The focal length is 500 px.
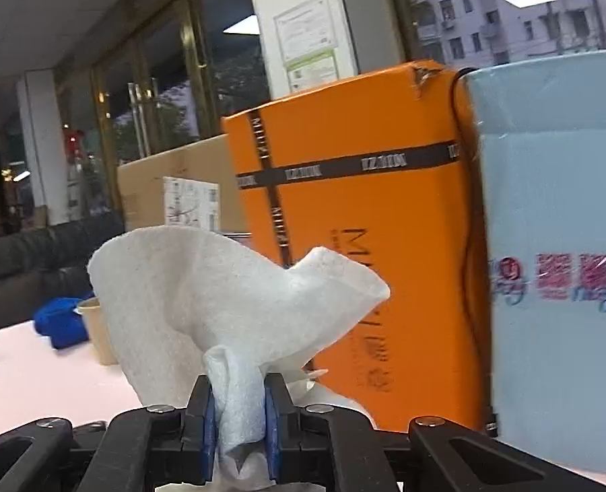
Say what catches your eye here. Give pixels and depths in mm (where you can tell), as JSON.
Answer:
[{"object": "paper cup", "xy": [99, 332]}, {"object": "crumpled white tissue", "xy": [231, 309], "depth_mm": 132}]

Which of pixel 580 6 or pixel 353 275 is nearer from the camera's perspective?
pixel 353 275

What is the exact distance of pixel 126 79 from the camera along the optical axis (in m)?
3.972

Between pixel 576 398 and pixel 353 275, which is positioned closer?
pixel 353 275

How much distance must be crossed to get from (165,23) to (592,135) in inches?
147.83

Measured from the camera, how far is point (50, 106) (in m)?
4.652

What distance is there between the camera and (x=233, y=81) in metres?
3.269

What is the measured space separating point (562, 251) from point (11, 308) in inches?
86.09

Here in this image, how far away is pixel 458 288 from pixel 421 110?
0.123m

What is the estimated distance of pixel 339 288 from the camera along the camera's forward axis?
0.460ft

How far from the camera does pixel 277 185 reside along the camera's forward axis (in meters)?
0.432

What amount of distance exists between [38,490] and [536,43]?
3.659m

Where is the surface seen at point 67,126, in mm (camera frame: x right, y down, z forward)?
(-2404, -1276, 4723)

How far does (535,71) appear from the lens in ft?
0.935

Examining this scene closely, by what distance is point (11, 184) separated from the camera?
4.832 m

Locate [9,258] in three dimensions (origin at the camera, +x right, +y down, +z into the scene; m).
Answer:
(-1.314, 0.048, 1.994)

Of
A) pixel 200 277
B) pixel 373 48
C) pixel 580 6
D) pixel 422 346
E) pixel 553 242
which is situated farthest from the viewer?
pixel 580 6

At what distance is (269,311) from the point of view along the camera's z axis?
133 mm
